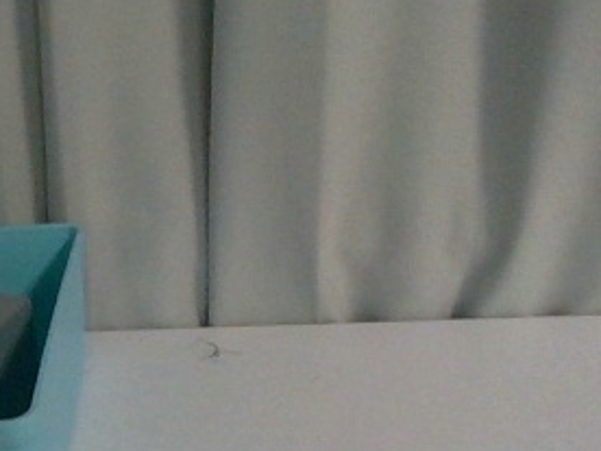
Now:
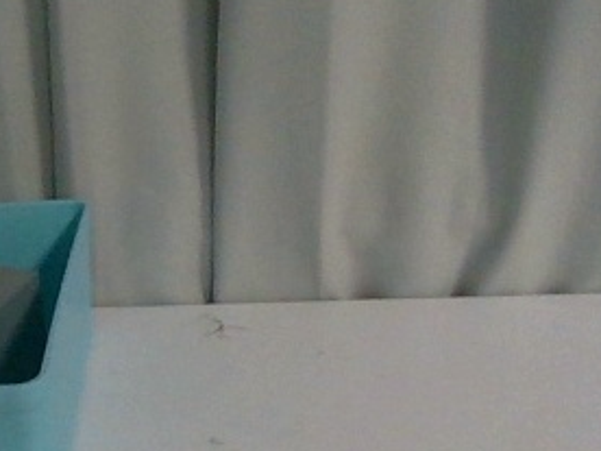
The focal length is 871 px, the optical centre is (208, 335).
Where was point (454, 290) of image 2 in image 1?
[453, 313]
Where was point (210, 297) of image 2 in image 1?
[205, 320]
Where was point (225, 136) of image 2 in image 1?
[220, 157]
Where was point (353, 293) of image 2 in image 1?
[350, 315]
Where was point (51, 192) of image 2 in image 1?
[43, 215]
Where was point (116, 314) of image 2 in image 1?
[110, 338]
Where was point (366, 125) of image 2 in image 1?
[363, 146]
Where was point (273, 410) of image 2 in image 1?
[270, 438]
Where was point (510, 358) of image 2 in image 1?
[511, 382]
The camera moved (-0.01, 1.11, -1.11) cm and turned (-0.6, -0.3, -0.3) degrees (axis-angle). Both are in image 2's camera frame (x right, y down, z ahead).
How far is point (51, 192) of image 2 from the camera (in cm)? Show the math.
Same point in image 1: (43, 215)
Lens distortion: small
Without the rotation = (43, 215) rotated by (0.6, 0.3, 0.3) degrees = (48, 205)
Parallax in y = 205 - 192 = 13 px
Pixels from centre = 205 - 335 = -130 px
Depth = (focal length · move down - pixels from centre · move ahead) / parallax = (871 · 1.11 - (-130) · (-1.11)) / 13 = (966.81 - 144.3) / 13 = 822.51 / 13 = 63.3 cm
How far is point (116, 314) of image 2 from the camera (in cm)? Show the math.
Same point in image 1: (110, 338)
Lens distortion: small
Without the rotation = (110, 338) rotated by (0.6, 0.3, 0.3) degrees = (115, 328)
Parallax in y = 328 - 314 = 14 px
Pixels from centre = 328 - 335 = -7 px
Depth = (focal length · move down - pixels from centre · move ahead) / parallax = (871 · 1.11 - (-7) · (-1.11)) / 14 = (966.81 - 7.77) / 14 = 959.04 / 14 = 68.5 cm
